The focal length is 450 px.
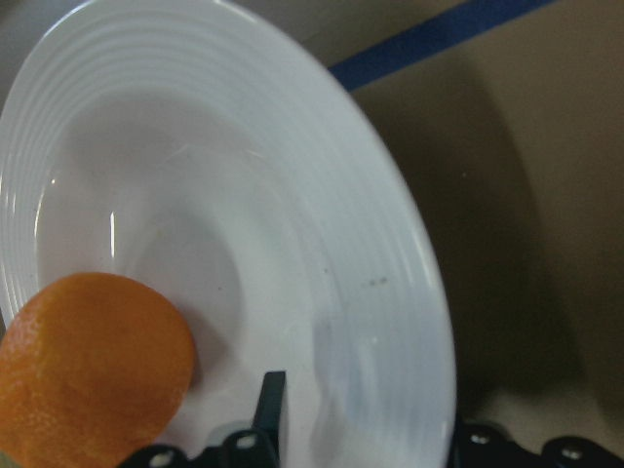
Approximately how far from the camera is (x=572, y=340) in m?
0.124

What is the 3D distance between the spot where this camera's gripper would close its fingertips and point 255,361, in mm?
38

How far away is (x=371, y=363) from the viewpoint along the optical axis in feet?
0.391

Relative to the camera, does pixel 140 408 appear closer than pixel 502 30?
No

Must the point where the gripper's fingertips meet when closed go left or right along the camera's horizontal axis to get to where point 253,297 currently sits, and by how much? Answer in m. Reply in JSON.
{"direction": "left", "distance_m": 0.035}

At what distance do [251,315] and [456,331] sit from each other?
7.4cm

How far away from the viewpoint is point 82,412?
0.448 feet

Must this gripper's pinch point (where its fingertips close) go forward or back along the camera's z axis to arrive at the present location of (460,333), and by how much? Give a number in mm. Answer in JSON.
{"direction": "back", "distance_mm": 20}

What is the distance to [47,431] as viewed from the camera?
0.135 m

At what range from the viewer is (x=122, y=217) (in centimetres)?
18.8

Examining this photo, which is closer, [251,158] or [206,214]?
[251,158]

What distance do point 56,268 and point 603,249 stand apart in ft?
0.676

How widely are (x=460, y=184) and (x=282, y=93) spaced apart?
5.7cm

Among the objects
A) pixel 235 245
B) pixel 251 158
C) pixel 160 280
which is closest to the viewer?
pixel 251 158

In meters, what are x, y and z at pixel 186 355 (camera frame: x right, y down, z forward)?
(-0.048, 0.045, 0.163)

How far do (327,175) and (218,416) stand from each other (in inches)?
4.67

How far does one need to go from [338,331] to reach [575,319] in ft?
0.223

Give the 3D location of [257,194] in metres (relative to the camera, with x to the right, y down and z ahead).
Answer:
(-0.020, -0.012, 0.151)

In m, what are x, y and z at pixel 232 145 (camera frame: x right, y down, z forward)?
(-0.028, -0.028, 0.146)

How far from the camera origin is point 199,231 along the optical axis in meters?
0.173

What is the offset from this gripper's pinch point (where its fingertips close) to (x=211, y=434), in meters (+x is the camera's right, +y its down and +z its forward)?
(-0.055, 0.024, 0.026)

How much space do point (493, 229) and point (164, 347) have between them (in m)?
0.115

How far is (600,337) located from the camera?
0.121 m

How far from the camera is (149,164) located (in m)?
0.171

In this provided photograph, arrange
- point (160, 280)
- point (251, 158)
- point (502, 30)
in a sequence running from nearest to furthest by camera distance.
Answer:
point (502, 30) < point (251, 158) < point (160, 280)

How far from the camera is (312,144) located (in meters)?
0.121

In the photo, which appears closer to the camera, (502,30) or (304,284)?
(502,30)
